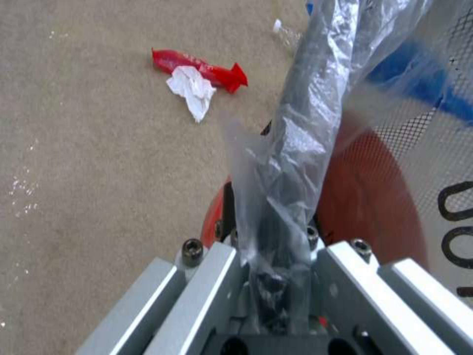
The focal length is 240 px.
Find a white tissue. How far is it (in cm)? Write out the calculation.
Pixel: (187, 84)
Endpoints: (184, 97), (206, 79)
Size in the image = sqrt((206 - 184)**2 + (97 - 79)**2) = 28 px
Real size ~ 6.6 cm
Distance = focal length * real size / size in the image = 240 * 6.6 / 28 = 56.6 cm
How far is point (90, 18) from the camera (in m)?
0.546
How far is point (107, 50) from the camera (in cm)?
52.7
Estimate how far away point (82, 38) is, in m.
0.515
